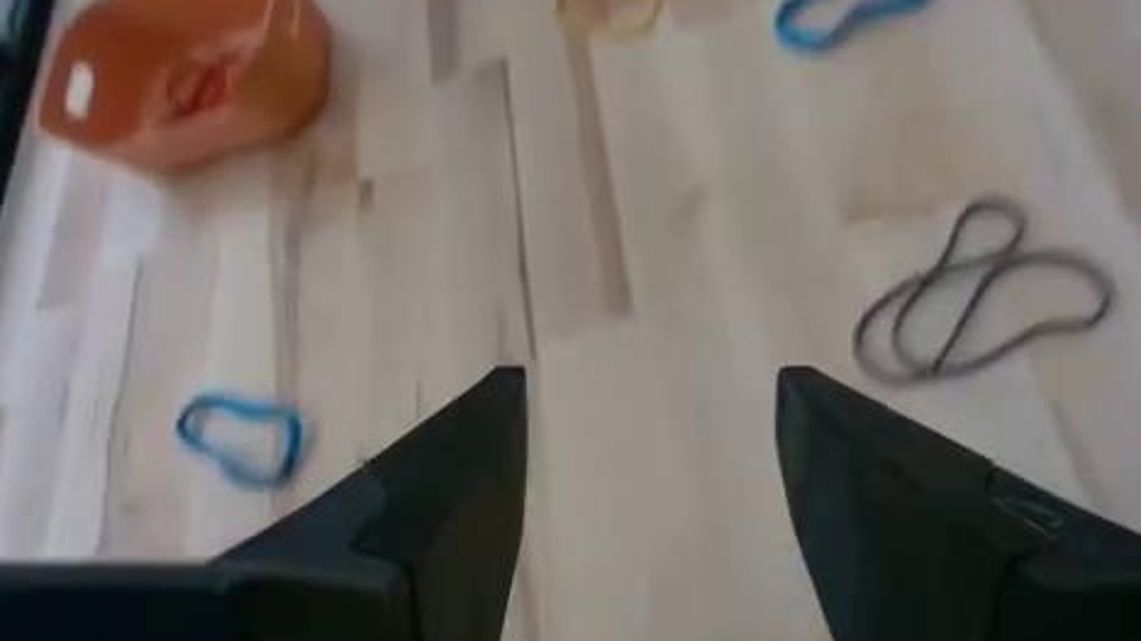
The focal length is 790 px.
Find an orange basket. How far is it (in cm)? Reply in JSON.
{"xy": [193, 57], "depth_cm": 48.5}
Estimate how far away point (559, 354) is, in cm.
32.2
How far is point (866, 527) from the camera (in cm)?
7.9
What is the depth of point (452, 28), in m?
0.42
